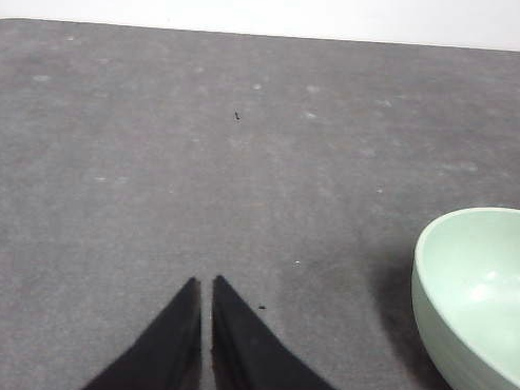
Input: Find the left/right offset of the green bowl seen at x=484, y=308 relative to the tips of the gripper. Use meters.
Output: Estimate: 0.156 meters right.
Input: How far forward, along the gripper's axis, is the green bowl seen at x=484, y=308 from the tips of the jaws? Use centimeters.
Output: Estimated 12.4 centimeters.
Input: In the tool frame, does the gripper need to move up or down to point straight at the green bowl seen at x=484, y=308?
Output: It's down.
